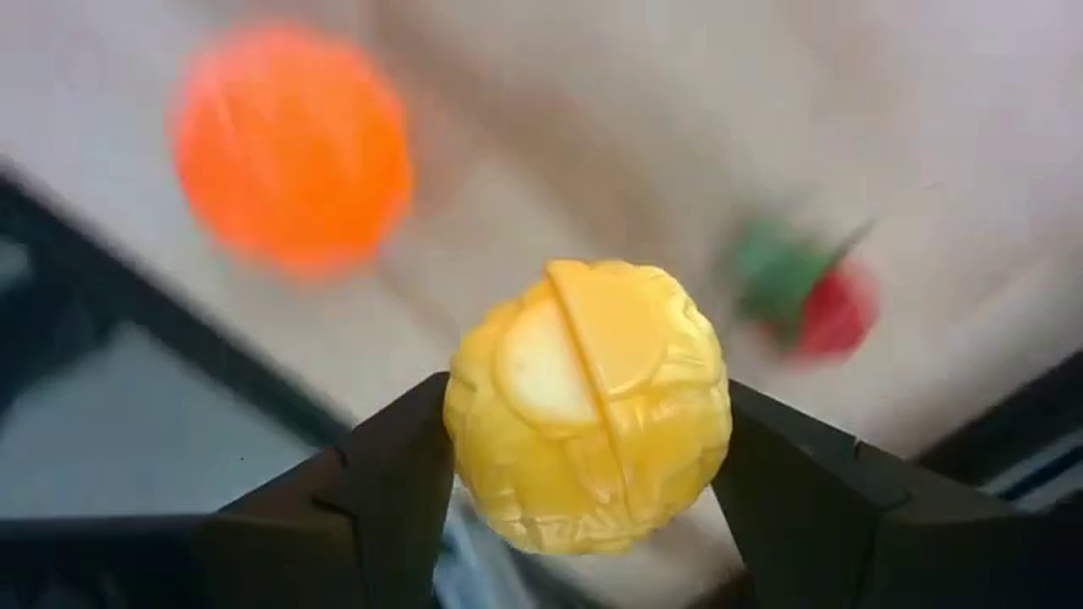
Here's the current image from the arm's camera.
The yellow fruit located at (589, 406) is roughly 1.8 in across.
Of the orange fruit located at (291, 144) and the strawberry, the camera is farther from the strawberry.
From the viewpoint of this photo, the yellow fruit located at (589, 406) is 3.1 in away.
